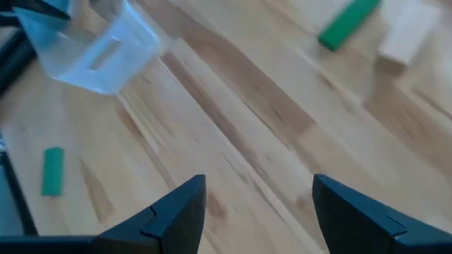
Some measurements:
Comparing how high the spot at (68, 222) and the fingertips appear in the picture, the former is lower.
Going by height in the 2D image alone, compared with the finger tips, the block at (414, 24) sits higher.
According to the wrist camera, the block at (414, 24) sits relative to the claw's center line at 0.076 metres up.
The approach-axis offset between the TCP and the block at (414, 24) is 0.169 metres.
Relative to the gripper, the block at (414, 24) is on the right.
